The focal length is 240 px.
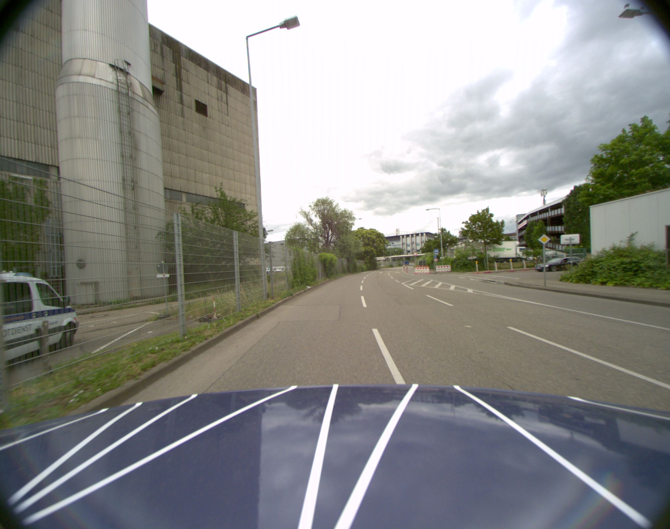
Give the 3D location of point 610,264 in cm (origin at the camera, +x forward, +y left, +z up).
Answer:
(1242, -1449, 17)

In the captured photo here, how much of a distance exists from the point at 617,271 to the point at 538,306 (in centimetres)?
794

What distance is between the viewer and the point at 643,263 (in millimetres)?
11272

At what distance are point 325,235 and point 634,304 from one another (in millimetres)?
39717

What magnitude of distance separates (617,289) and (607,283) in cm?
174

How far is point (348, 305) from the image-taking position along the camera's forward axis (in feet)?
30.5

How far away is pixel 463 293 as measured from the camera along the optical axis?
1222 cm

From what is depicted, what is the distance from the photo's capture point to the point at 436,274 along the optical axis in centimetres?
2943

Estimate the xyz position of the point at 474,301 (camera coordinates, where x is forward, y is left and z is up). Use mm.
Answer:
(9538, -5612, -1401)

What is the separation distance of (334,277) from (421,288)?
13019mm

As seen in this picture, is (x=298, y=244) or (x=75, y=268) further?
(x=298, y=244)

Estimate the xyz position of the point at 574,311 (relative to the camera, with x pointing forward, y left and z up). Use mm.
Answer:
(7476, -7564, -1424)

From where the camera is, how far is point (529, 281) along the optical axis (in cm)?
1630

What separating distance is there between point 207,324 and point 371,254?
5796 cm

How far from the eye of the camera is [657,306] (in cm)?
782

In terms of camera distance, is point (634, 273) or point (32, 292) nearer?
point (32, 292)

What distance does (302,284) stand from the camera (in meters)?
15.7

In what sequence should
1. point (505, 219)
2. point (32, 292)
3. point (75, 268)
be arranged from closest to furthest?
1. point (32, 292)
2. point (75, 268)
3. point (505, 219)

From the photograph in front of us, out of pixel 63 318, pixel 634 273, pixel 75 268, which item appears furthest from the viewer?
pixel 75 268

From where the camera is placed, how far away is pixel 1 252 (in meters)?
18.0

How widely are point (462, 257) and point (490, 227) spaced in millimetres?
6432

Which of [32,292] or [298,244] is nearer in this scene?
[32,292]

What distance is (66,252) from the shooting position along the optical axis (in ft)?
55.4
